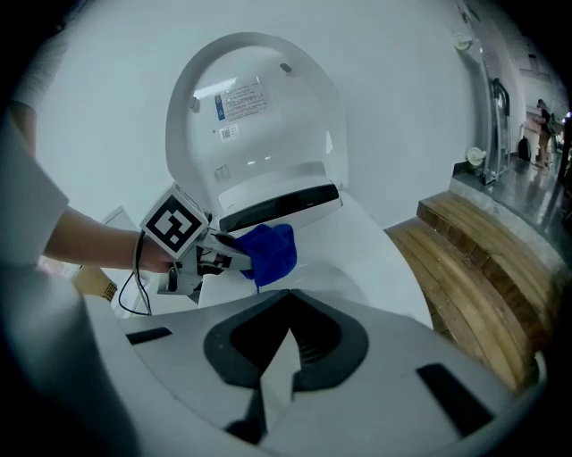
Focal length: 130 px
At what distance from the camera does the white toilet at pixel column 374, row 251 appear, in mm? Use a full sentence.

Relative to the camera, the white toilet at pixel column 374, row 251 sits at a depth of 210 millimeters.

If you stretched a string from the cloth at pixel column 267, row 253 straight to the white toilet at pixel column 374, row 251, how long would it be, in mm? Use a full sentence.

A string stretched from the cloth at pixel column 267, row 253 to the white toilet at pixel column 374, row 251 would measure 191 millimeters.

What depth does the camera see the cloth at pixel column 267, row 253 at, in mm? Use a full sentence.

The picture puts the cloth at pixel column 267, row 253 at a depth of 240 millimeters.

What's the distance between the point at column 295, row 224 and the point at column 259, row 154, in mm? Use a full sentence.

Going straight from the point at column 295, row 224 to the point at column 259, row 154 covers 205 millimeters.

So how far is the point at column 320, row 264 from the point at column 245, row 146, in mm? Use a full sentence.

Between the point at column 320, row 264 and the point at column 245, row 146, the distance is 341 millimeters.

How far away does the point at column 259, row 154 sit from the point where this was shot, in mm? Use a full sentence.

The point at column 259, row 154 is at a depth of 325 millimeters.

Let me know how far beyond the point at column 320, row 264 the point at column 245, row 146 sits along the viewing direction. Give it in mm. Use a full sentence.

The point at column 245, row 146 is more remote from the camera than the point at column 320, row 264 by 46 millimeters.

